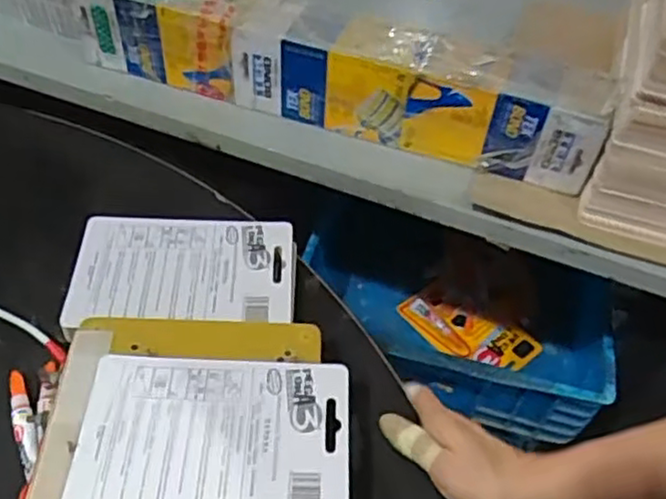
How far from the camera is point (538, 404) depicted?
0.766 m

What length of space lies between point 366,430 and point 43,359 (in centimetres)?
23.9

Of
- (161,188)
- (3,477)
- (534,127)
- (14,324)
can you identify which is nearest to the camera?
(3,477)

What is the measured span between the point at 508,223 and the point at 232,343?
0.941 ft

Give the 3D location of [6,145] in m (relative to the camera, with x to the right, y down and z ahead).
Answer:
(-0.307, -0.098, 0.660)

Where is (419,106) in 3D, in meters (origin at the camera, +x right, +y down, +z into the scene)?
(0.079, -0.130, 0.640)

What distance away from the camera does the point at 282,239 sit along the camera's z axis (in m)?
0.575

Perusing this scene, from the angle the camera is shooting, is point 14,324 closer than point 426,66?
Yes

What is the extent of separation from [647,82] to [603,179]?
9.9cm

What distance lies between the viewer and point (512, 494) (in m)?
0.425

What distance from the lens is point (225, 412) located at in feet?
1.457

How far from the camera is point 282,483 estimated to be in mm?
411

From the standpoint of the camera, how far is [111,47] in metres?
0.729

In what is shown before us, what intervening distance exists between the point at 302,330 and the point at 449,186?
239 millimetres

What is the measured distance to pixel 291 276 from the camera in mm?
553

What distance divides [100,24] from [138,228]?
10.28 inches

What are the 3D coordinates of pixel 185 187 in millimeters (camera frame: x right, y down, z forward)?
(-142, -60, 675)

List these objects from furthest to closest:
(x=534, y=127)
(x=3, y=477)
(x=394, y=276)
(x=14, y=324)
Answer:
(x=394, y=276) → (x=534, y=127) → (x=14, y=324) → (x=3, y=477)

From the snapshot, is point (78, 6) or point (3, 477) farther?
point (78, 6)

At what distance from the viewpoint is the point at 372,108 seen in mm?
661

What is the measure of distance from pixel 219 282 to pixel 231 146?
20.9 cm

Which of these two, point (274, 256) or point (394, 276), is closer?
point (274, 256)

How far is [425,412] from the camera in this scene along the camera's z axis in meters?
0.490
